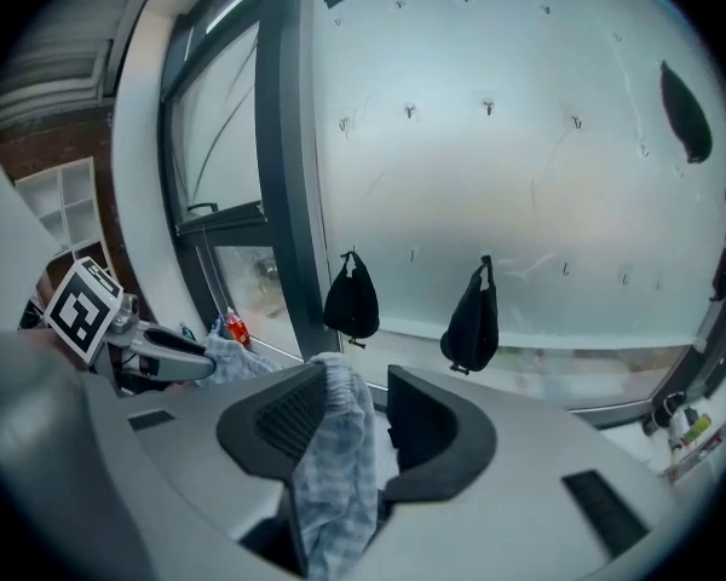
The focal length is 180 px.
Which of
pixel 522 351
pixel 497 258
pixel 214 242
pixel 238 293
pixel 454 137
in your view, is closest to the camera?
pixel 454 137

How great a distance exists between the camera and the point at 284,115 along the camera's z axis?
263 millimetres

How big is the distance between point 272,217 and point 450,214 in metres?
0.40

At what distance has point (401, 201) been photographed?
1.223 ft

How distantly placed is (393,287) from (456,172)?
30.6 cm

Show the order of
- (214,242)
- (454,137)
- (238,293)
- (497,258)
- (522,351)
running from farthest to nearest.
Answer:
(238,293) → (214,242) → (522,351) → (497,258) → (454,137)

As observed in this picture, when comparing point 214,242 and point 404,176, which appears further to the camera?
point 214,242

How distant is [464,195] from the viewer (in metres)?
0.32

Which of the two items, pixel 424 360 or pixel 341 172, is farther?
pixel 424 360

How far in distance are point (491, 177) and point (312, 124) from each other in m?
0.41

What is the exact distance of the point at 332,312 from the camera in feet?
1.65

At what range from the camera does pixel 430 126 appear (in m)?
0.28

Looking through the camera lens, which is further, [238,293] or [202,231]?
[238,293]

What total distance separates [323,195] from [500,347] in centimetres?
63.1

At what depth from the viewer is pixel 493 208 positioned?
1.012 feet

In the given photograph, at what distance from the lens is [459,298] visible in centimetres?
42.0

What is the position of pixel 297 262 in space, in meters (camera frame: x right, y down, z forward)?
(-0.156, -0.066, 0.412)

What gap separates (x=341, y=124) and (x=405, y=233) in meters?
0.30

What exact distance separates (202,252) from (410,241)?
3.592 ft

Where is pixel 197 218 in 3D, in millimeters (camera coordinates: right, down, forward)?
(-666, -280, 546)

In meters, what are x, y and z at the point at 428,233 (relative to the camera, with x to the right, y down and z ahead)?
(0.148, -0.127, 0.382)

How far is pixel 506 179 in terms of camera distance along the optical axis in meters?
0.27

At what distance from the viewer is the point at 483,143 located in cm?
25.7
